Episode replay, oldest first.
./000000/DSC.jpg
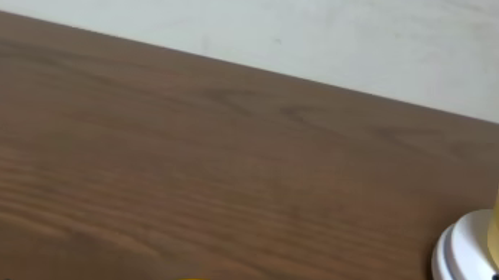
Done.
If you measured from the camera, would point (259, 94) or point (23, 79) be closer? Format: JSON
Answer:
{"result": "point (23, 79)"}
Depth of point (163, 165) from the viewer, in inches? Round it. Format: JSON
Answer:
{"result_in": 16}
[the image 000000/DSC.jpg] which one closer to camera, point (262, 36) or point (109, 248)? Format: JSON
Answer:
{"result": "point (109, 248)"}
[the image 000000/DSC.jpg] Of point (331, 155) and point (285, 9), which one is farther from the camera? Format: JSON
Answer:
{"result": "point (285, 9)"}
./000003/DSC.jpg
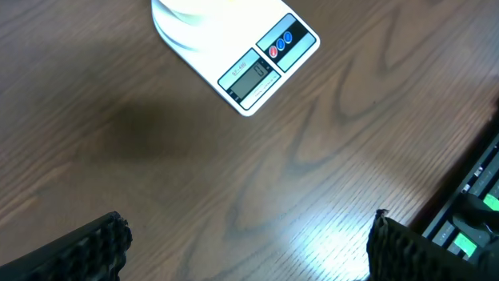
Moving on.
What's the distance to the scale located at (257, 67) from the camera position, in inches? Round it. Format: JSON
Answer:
{"result_in": 13}
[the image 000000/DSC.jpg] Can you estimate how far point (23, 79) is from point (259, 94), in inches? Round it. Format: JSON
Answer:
{"result_in": 10}
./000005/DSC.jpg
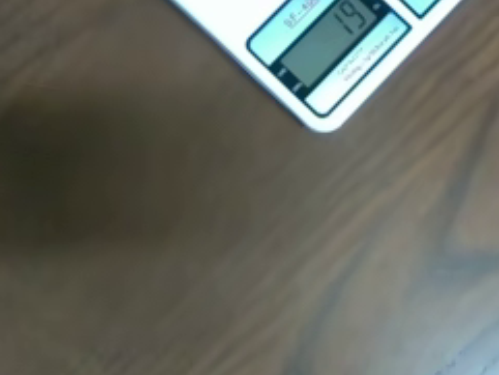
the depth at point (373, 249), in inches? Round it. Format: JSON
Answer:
{"result_in": 13}
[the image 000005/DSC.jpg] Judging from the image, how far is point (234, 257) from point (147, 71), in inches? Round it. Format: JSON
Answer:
{"result_in": 4}
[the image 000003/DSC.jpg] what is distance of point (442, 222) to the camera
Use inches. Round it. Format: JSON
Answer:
{"result_in": 12}
